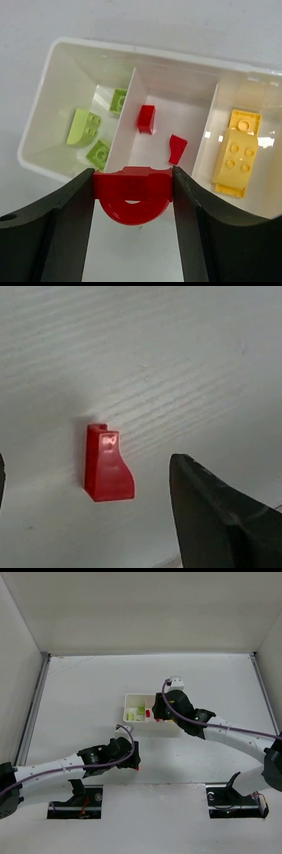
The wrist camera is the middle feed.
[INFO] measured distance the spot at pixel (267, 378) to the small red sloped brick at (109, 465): 9.9 cm
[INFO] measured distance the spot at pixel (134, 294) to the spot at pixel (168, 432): 6.8 cm
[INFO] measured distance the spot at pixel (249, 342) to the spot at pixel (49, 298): 10.4 cm
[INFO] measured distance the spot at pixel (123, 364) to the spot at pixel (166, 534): 9.2 cm
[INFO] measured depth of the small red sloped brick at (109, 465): 18.7 cm
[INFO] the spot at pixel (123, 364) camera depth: 19.5 cm
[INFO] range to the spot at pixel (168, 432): 21.2 cm
